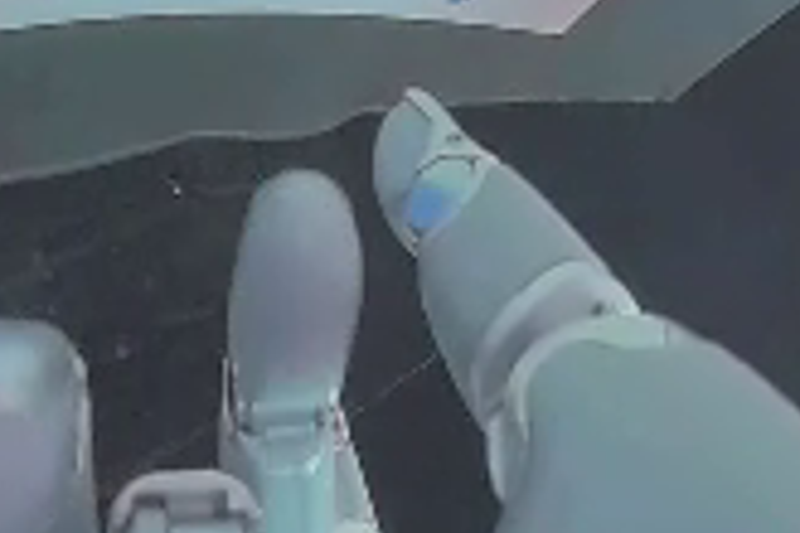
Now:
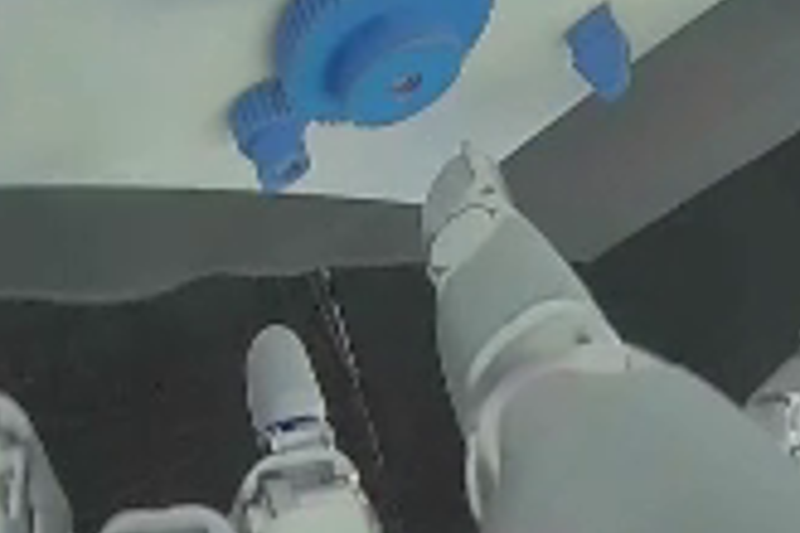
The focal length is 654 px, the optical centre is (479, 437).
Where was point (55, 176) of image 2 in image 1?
[278, 1]
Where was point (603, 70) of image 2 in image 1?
out of view
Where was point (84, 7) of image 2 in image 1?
out of view
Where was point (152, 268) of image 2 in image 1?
[330, 100]
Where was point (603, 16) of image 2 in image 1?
out of view
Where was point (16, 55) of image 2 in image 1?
out of view
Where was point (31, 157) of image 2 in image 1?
out of view
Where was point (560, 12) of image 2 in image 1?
out of view
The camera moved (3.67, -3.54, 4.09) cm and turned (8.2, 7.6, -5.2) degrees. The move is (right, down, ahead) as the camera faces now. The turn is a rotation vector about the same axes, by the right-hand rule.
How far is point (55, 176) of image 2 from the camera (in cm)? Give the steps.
In image 1: (278, 1)
Lens distortion: too large to triangulate
Estimated depth ≈ 15.6 cm
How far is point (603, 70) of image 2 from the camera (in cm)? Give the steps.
In image 1: out of view, so can't triangulate
Estimated depth ≈ 22.1 cm
